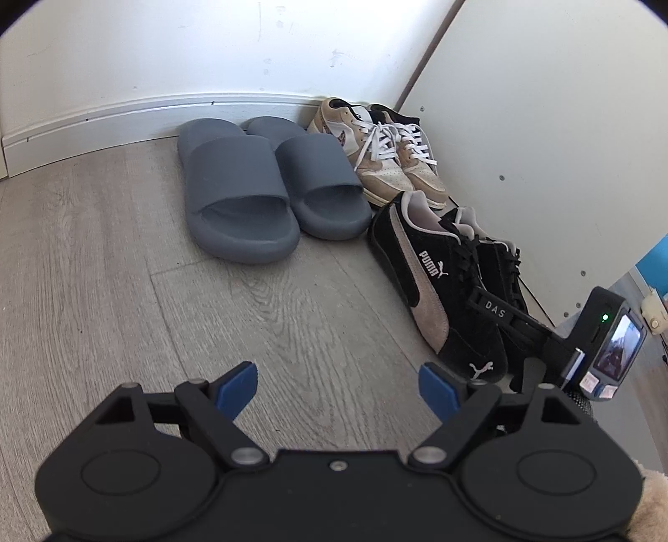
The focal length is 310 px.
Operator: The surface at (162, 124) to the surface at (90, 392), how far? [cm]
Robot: Approx. 37.3 cm
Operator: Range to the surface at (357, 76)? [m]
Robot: Approx. 0.495 m
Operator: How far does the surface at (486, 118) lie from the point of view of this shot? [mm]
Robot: Approx. 483 mm
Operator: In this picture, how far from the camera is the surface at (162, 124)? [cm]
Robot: Approx. 35.3 cm
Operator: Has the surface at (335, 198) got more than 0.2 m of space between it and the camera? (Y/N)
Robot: Y
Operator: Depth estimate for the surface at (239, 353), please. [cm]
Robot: Approx. 25.1 cm
